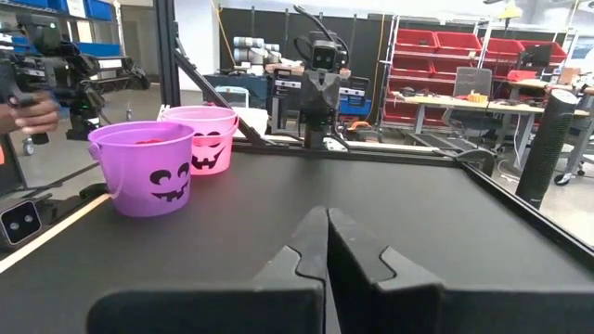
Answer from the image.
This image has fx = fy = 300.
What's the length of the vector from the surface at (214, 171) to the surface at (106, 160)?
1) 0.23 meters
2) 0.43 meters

1)

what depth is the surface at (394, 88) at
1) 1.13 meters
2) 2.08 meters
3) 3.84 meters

3)

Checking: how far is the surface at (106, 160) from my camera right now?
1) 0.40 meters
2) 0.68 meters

1)

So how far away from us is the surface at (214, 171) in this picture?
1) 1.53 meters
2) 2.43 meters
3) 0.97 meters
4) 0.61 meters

4)

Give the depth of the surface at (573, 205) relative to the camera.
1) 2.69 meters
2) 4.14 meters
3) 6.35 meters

1)

